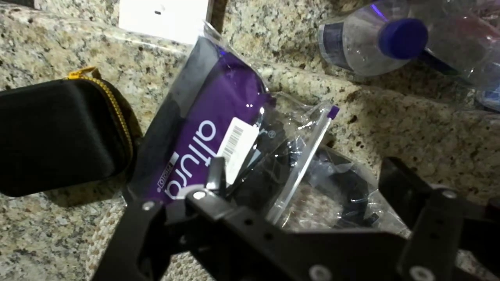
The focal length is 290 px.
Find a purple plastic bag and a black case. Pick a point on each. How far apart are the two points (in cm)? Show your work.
Purple plastic bag: pixel (230, 91), depth ≈ 23.2 cm
Black case: pixel (59, 132), depth ≈ 24.8 cm
Offset across the image ≈ 15.3 cm
Depth offset = 24.8 − 23.2 = 1.6 cm
Straight-line distance = √(offset across the image² + depth offset²) = √(15.3² + 1.6²) = 15.4 cm
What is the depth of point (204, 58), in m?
0.243
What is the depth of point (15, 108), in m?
0.241
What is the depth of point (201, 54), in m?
0.245
